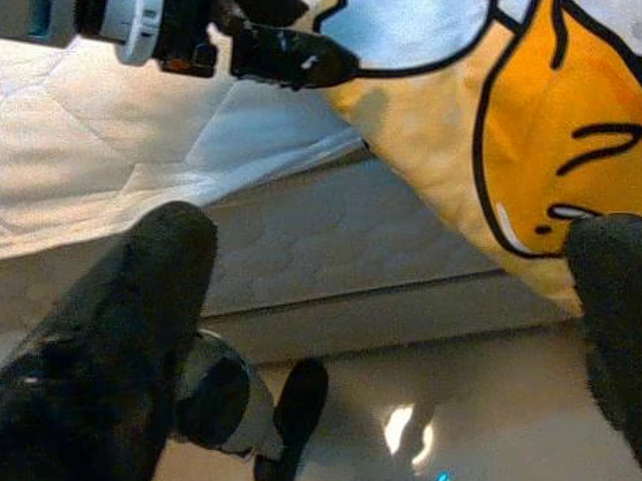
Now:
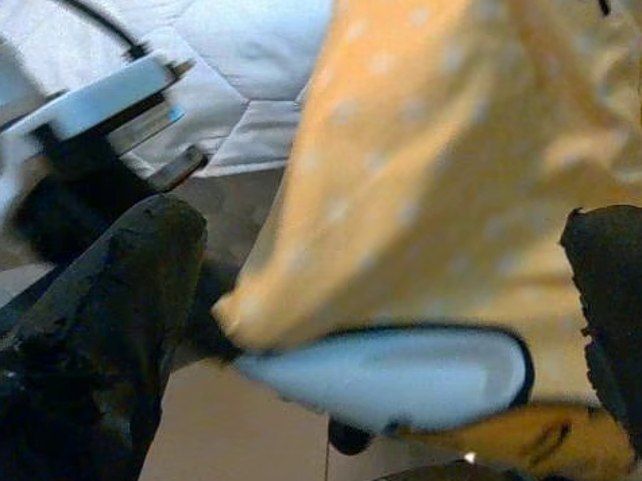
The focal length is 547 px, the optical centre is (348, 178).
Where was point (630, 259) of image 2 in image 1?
on the gripper
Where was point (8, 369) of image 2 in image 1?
on the gripper
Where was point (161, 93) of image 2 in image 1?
moved
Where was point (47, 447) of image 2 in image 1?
on the gripper
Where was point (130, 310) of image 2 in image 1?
on the gripper
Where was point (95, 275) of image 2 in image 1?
on the gripper
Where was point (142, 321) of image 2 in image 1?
on the gripper
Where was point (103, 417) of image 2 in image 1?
on the gripper
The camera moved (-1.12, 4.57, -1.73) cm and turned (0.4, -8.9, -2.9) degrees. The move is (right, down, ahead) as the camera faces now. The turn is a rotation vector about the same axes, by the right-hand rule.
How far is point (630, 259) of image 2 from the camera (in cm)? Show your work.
In image 1: it moves with the camera, so can't triangulate
Estimated depth ≈ 8.1 cm
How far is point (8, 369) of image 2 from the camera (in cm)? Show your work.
In image 1: it moves with the camera, so can't triangulate
Estimated depth ≈ 5.9 cm
